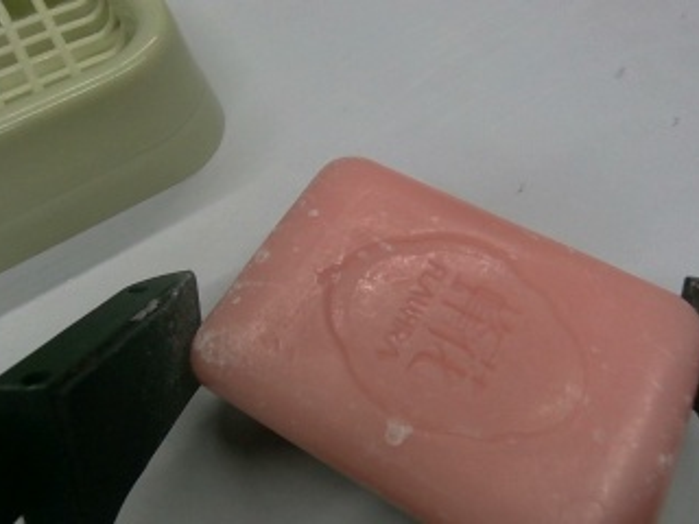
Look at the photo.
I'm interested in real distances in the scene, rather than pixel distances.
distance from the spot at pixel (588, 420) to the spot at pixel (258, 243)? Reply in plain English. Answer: The distance of the spot at pixel (588, 420) from the spot at pixel (258, 243) is about 8 cm.
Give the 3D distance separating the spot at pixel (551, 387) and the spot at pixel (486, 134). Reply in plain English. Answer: The distance of the spot at pixel (551, 387) from the spot at pixel (486, 134) is about 9 cm.
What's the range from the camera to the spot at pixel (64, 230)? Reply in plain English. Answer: The spot at pixel (64, 230) appears at a camera distance of 12 cm.
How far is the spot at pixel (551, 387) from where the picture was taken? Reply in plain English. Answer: Looking through the camera, the spot at pixel (551, 387) is about 6 cm away.
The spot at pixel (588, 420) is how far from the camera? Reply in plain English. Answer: As far as I can tell, the spot at pixel (588, 420) is 6 cm from the camera.
